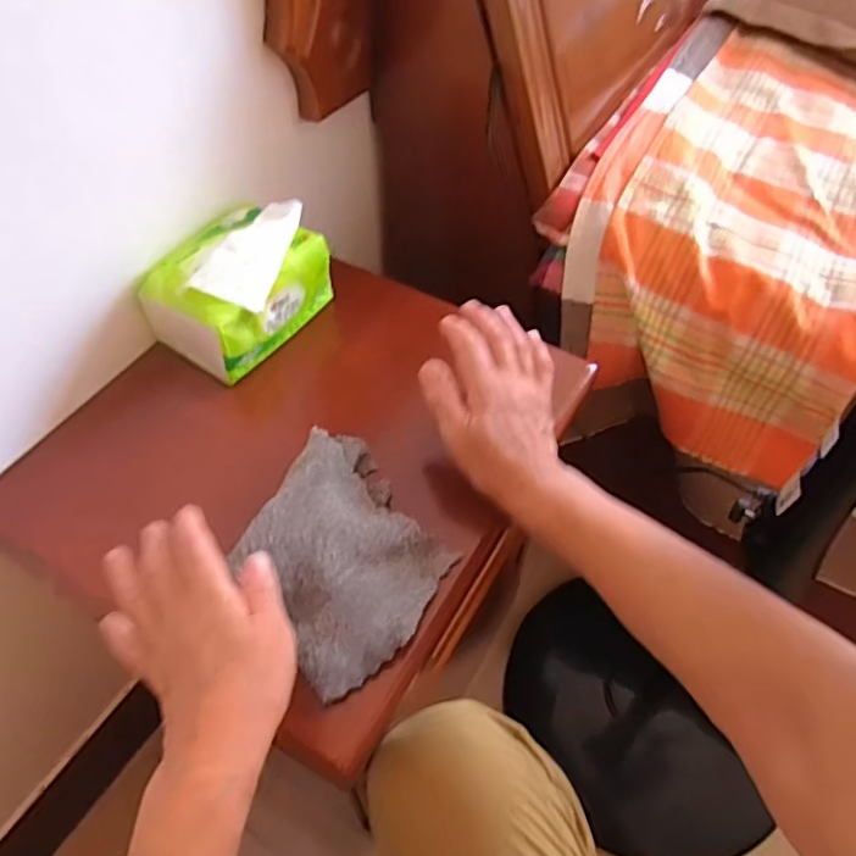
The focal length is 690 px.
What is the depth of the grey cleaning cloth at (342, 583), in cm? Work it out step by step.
Edges: (277, 489), (407, 644)
Real span ≈ 13.5 cm
Span in pixels = √((407 - 277)² + (644 - 489)²) = 202 px
Distance from the camera = focal length × real span / span in pixels = 690 × 13.5 / 202 = 46.1 cm
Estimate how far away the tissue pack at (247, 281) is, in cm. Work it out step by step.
Edges: (151, 330), (302, 205)
Real span ≈ 16.6 cm
Span in pixels = √((302 - 151)² + (330 - 205)²) = 196 px
Distance from the camera = focal length × real span / span in pixels = 690 × 16.6 / 196 = 58.4 cm
